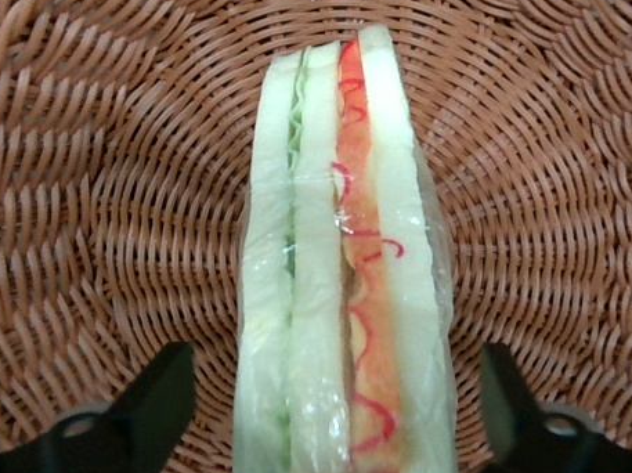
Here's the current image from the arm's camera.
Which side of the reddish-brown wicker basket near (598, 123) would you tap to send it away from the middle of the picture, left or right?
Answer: Left
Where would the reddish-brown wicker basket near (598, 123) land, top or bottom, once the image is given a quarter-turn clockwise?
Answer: Bottom
